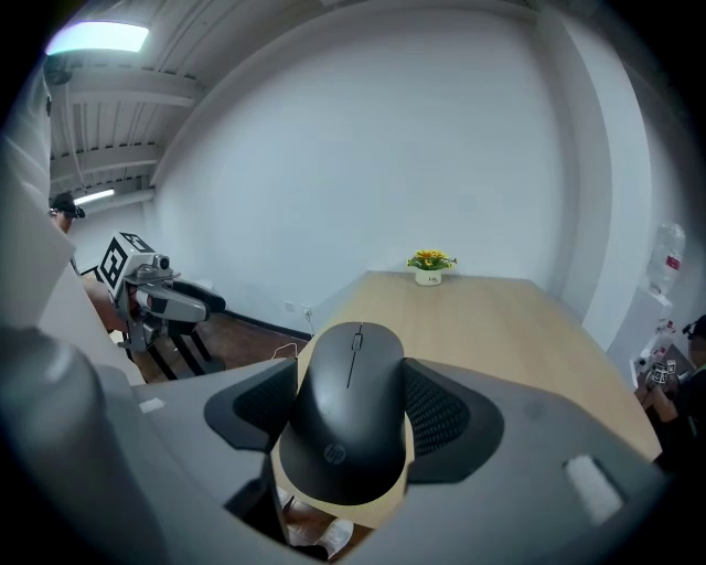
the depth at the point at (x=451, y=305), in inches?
23.6 inches
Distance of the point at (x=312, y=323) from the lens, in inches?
56.7 inches
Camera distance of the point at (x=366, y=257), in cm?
103.6 centimeters
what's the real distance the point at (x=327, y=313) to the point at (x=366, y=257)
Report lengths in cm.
59.2 centimeters
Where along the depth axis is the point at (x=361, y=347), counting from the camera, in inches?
3.6 inches
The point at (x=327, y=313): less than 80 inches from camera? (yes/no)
yes
